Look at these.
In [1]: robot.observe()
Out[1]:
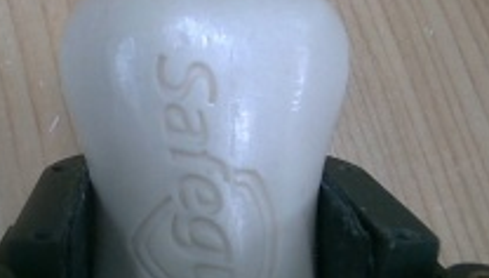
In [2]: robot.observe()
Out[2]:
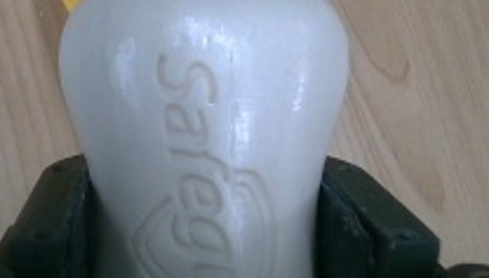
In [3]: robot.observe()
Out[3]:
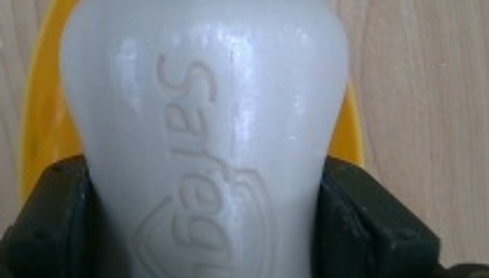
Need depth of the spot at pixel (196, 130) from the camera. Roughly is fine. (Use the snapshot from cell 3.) roughly 8 cm
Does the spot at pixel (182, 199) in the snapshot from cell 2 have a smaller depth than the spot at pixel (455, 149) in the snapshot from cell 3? yes
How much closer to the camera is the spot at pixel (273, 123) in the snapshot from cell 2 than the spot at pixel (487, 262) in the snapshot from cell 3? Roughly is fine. 11 cm
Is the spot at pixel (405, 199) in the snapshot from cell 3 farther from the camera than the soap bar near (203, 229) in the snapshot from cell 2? yes
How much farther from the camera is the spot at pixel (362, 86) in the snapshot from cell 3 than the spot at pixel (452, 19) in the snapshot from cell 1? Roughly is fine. 3 cm
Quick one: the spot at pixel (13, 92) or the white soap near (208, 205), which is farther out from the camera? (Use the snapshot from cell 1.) the spot at pixel (13, 92)
